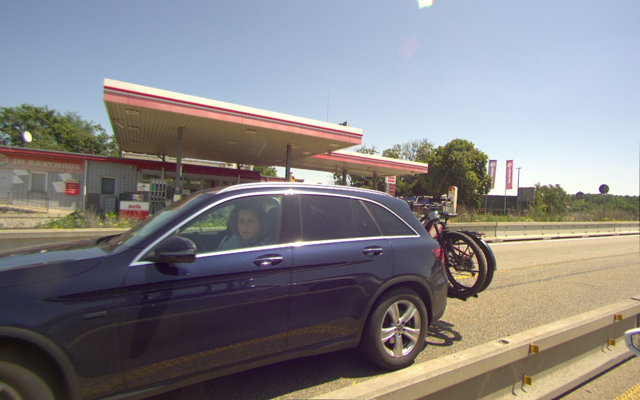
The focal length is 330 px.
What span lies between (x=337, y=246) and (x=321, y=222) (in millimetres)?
494

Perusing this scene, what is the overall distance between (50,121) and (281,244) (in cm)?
5616

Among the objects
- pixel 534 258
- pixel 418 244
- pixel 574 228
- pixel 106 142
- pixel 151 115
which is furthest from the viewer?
pixel 106 142

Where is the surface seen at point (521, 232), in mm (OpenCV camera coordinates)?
(9142, 1330, 15078)

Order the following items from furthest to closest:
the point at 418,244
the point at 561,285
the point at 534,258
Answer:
the point at 534,258, the point at 561,285, the point at 418,244

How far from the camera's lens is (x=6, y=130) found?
4072cm

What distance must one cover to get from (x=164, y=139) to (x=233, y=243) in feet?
69.4

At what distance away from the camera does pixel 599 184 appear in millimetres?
21734

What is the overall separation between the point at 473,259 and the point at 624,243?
14946mm

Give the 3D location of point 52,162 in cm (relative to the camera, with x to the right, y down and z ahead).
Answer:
(-1866, -268, 2269)

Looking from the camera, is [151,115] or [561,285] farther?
[151,115]

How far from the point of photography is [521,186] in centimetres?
5031

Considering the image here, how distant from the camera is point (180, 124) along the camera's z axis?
1626 centimetres

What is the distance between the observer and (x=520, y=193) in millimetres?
50460

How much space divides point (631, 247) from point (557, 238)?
2.82 metres

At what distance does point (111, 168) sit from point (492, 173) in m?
46.6

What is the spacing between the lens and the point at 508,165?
4765cm

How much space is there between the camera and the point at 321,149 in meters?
21.5

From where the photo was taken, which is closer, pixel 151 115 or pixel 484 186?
pixel 151 115

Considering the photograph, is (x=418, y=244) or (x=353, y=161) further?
(x=353, y=161)

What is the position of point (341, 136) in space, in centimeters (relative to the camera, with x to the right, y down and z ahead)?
(102, -348, 1791)

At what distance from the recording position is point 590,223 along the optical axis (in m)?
18.8

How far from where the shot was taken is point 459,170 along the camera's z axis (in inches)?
1747
